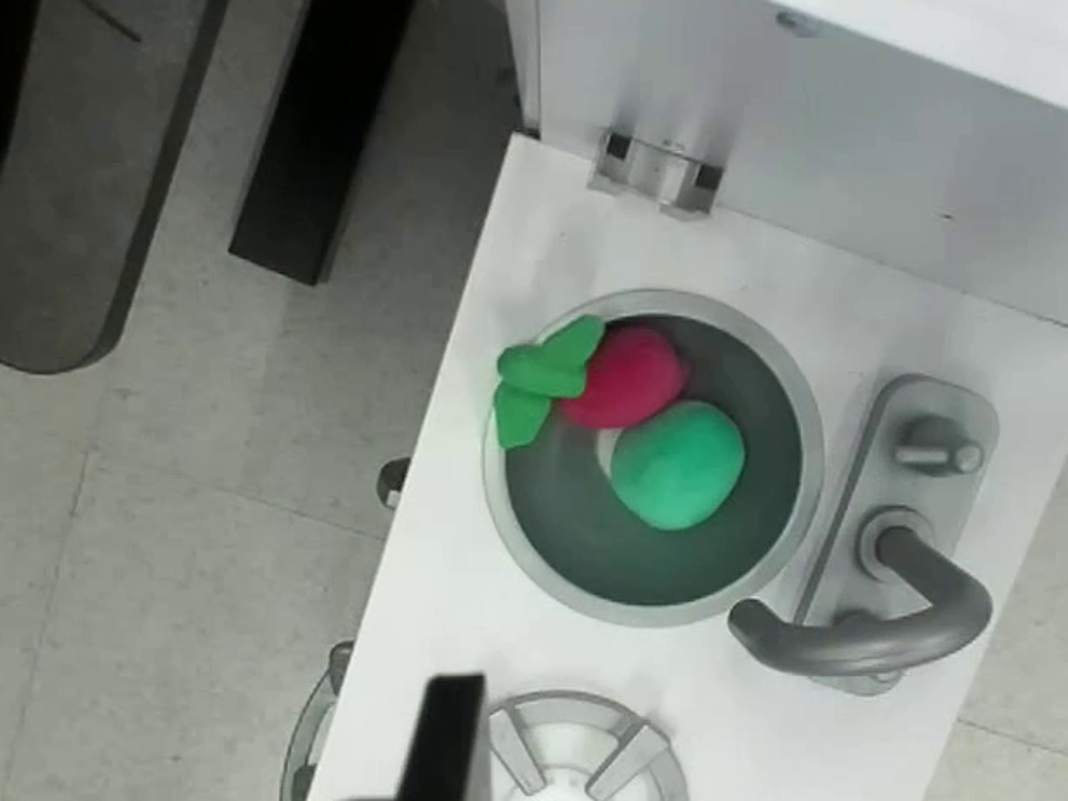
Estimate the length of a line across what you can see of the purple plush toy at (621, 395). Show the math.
Physical size ≈ 5.3 cm
Edges: (598, 430), (663, 334)
Apparent size = √((663 - 598)² + (430 - 334)²) = 116 px
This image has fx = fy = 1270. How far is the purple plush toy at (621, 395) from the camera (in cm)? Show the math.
Distance from the camera = focal length · physical size / apparent size = 1270 · 5.3 / 116 = 58.0 cm
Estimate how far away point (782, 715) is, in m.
0.639
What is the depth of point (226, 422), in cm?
101.9
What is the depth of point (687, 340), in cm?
58.8
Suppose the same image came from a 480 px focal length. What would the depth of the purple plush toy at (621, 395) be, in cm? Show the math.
Distance from the camera = focal length · physical size / apparent size = 480 · 5.3 / 116 = 21.9 cm
